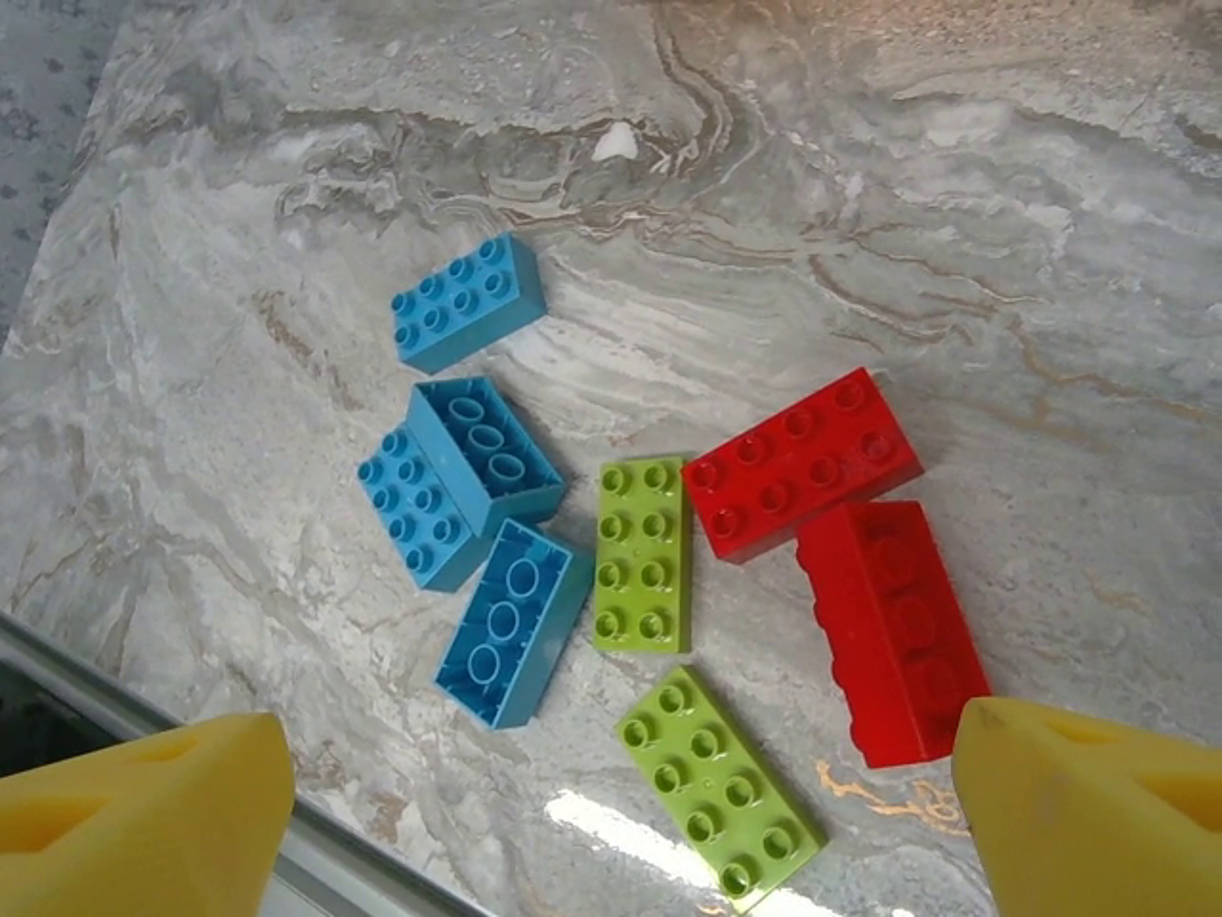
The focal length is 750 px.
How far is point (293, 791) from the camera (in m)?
0.10
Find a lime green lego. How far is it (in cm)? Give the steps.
Position in the image: (718, 793)
Endpoints: (643, 699), (786, 878)
Span in the image = √((786 - 643)² + (878 - 699)²) = 229 px
Physical span ≈ 6.2 cm
Distance = focal length × physical span / span in the image = 750 × 6.2 / 229 = 20.3 cm
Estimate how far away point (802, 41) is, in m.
0.27
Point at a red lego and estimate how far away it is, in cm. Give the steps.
Position in the image: (905, 667)
Endpoints: (855, 505), (934, 756)
Span in the image = √((934 - 855)² + (756 - 505)²) = 263 px
Physical span ≈ 6.2 cm
Distance = focal length × physical span / span in the image = 750 × 6.2 / 263 = 17.7 cm
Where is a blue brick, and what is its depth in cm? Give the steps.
Position in the image: (485, 295)
Endpoints: (395, 342), (536, 266)
Span in the image = √((536 - 395)² + (342 - 266)²) = 160 px
Physical span ≈ 6.8 cm
Distance = focal length × physical span / span in the image = 750 × 6.8 / 160 = 31.9 cm
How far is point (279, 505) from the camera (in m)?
0.36
